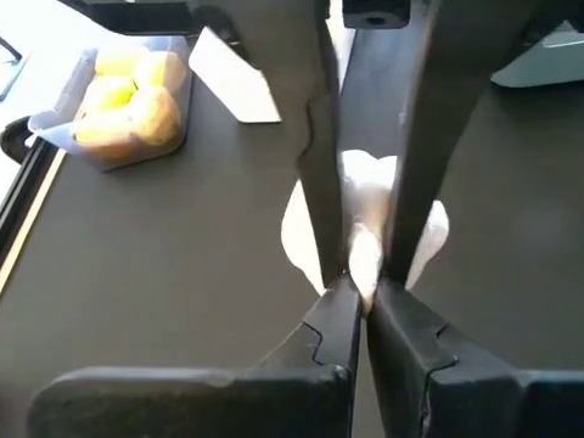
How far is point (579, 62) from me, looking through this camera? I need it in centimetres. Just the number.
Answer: 29.1
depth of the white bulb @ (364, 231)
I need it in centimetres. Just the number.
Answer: 10.8
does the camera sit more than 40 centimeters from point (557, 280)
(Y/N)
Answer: N
